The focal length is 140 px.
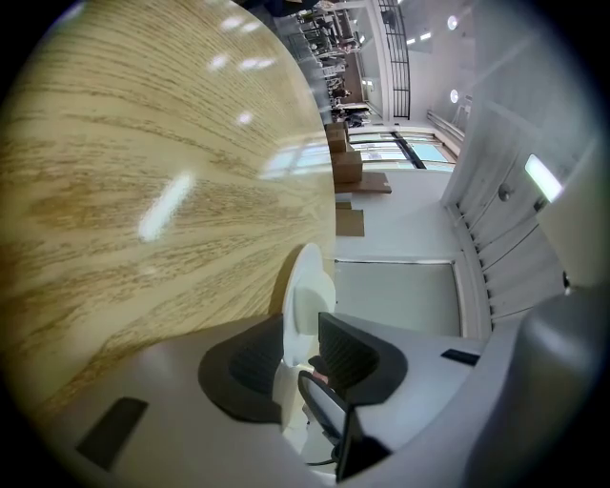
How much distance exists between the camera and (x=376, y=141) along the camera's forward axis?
4157mm

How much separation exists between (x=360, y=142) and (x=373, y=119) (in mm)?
1570

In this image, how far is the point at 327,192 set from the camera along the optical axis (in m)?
0.32

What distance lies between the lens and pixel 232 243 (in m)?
0.07

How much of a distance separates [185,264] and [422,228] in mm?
2890

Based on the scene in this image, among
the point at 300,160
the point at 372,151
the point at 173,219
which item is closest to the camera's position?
the point at 173,219

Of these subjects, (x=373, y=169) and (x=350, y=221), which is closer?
(x=350, y=221)

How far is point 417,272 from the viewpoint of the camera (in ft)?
6.07

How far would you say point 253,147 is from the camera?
8.1 cm

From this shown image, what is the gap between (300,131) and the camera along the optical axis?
0.15 meters

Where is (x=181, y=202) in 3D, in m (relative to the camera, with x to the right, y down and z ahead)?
(-0.047, -0.017, 0.045)

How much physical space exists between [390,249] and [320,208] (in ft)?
7.41

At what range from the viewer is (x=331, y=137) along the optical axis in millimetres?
2368

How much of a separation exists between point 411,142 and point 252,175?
21.210 feet

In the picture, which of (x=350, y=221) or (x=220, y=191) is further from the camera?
(x=350, y=221)

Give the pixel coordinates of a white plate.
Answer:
[307,278]

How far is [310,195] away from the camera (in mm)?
200

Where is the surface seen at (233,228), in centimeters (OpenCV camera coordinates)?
(-3.7, -0.9, 7.3)
